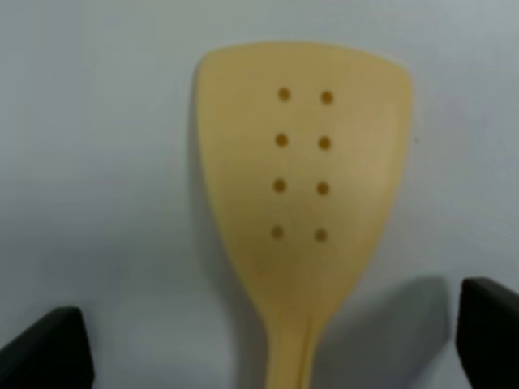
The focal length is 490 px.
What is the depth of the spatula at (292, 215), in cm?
10.5
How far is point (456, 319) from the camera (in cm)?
12.0
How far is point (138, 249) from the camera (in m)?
0.12
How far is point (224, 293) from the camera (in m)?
0.12
